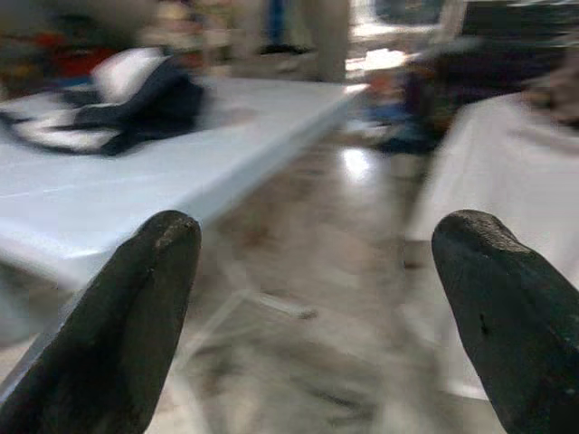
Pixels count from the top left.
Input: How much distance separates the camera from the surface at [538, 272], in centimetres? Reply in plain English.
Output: In camera coordinates, the surface at [538, 272] has a depth of 6.8 centimetres.
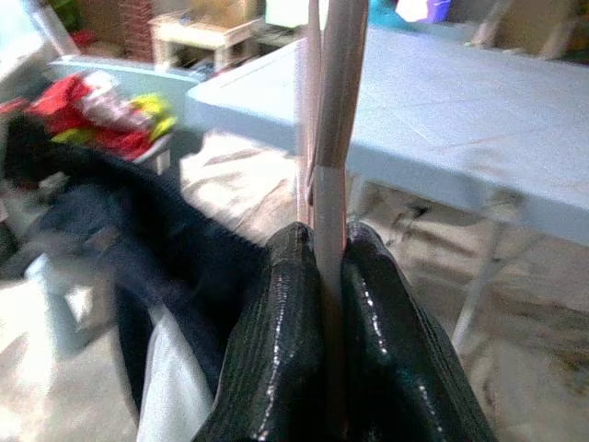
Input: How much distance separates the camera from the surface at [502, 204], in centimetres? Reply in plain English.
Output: In camera coordinates, the surface at [502, 204] has a depth of 37.6 centimetres.
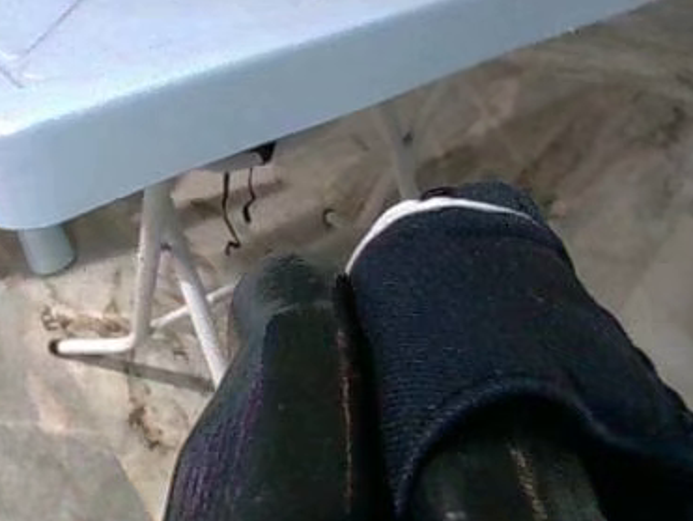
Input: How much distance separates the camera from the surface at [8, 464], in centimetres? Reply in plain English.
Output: In camera coordinates, the surface at [8, 464] has a depth of 101.9 centimetres.
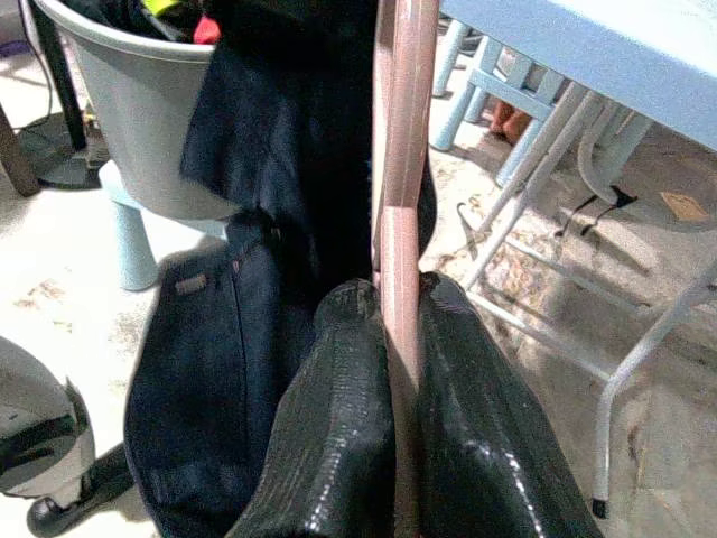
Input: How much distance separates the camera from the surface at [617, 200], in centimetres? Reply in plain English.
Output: In camera coordinates, the surface at [617, 200] has a depth of 81.4 centimetres.
